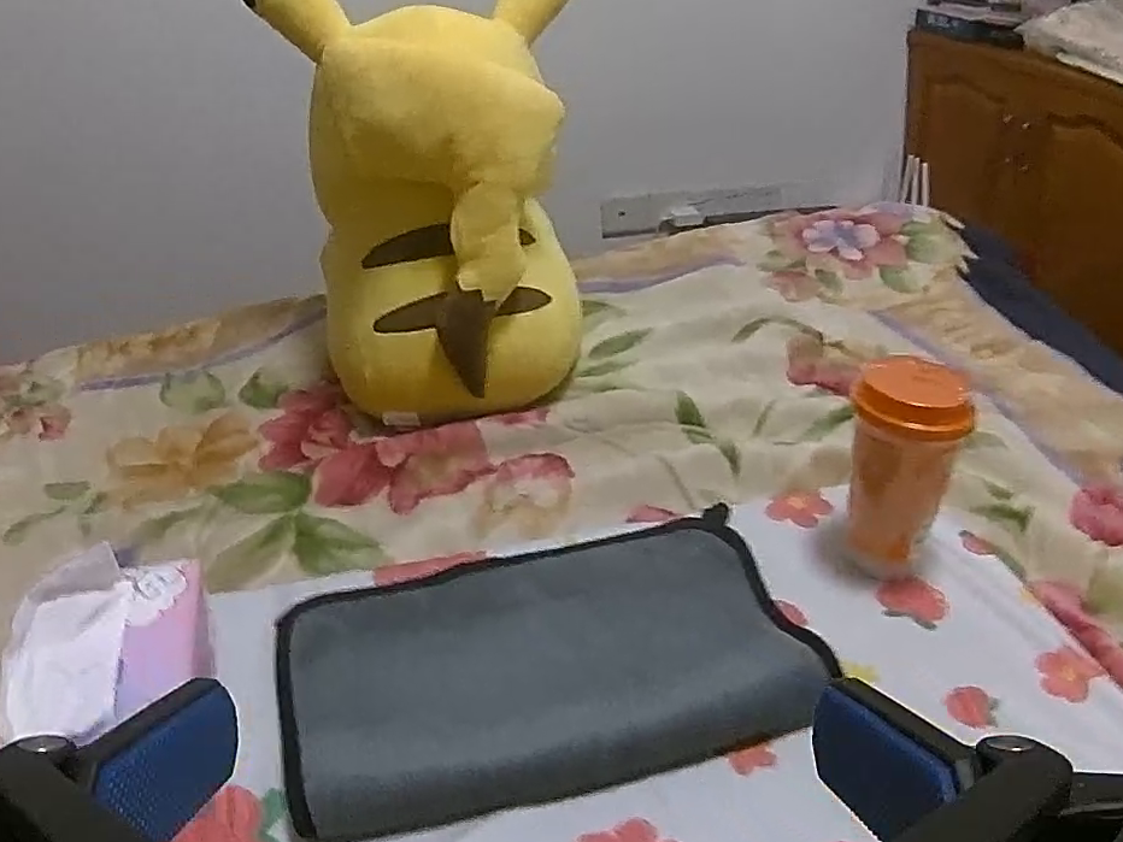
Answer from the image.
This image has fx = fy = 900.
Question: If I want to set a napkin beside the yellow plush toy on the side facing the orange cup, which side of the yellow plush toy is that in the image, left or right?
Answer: Right

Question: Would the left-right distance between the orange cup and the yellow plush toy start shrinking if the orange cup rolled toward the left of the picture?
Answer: Yes

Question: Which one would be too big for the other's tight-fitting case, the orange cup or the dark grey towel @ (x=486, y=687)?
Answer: The dark grey towel

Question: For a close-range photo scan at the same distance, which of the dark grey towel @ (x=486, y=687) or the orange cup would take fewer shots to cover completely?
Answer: The orange cup

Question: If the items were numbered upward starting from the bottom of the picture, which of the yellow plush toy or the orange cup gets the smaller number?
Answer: The orange cup

